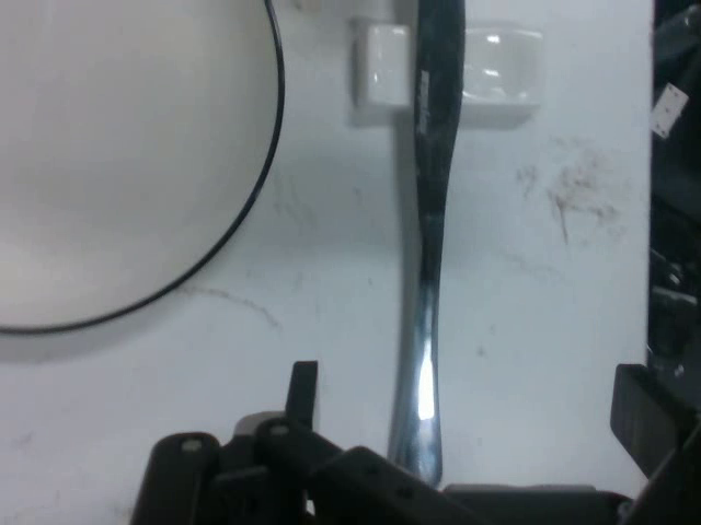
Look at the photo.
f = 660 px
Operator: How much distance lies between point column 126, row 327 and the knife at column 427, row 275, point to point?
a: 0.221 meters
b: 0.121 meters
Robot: b
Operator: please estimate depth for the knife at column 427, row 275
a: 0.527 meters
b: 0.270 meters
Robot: b
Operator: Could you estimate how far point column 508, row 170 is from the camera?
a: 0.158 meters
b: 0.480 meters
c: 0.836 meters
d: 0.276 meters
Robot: d
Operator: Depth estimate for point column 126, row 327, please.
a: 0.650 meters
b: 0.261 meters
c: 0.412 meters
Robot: b
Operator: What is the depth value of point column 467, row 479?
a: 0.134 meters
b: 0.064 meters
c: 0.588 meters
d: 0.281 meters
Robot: d
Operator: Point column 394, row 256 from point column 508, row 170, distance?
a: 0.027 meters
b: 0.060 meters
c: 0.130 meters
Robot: b
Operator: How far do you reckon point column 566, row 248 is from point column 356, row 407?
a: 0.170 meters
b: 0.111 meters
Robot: b
